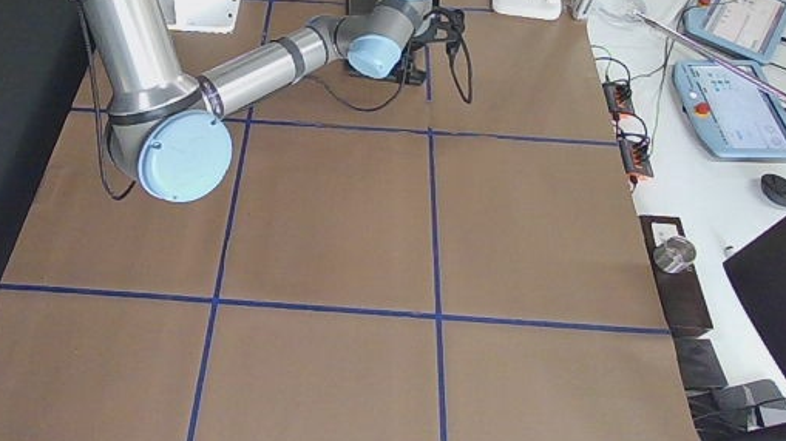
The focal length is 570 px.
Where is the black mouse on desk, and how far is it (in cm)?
(783, 191), 124.9 cm
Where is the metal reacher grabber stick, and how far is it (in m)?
(629, 6), 1.622 m
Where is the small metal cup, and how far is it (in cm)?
(675, 253), 108.6 cm
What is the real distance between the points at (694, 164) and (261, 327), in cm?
104.9
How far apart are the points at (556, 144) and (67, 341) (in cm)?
102.8
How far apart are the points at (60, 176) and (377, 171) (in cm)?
65.1
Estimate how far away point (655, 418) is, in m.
0.914
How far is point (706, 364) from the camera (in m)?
1.030
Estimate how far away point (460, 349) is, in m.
0.977
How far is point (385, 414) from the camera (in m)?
0.918
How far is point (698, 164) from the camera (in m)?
1.314
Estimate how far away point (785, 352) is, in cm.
90.2
